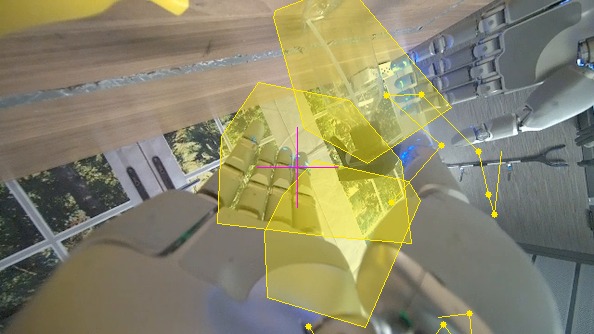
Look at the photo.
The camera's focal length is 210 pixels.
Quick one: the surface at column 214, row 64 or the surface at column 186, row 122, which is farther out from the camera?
surface at column 186, row 122
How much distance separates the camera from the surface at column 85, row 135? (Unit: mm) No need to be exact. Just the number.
279
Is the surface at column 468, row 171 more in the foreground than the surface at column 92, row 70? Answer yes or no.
No
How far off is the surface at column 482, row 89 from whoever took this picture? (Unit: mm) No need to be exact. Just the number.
263
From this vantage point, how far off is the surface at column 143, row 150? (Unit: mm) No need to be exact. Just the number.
415
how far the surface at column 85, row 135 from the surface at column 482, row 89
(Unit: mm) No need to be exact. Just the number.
521
